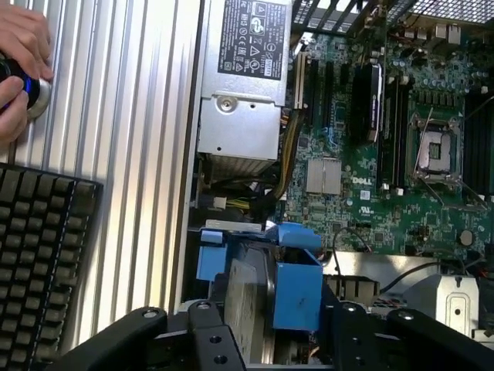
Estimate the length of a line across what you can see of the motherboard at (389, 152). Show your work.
Real span ≈ 29.2 cm
Edge pixels: (383, 253), (396, 37)
Span in pixels = √((396 - 383)² + (253 - 37)²) = 216 px
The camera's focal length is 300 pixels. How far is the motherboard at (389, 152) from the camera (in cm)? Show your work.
Depth = focal length × real span / span in pixels = 300 × 29.2 / 216 = 40.6 cm
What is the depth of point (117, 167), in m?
0.391
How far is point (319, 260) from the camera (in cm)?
38.6
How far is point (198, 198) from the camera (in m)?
0.256
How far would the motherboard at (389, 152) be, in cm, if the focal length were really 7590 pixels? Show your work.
Depth = focal length × real span / span in pixels = 7590 × 29.2 / 216 = 1026.1 cm
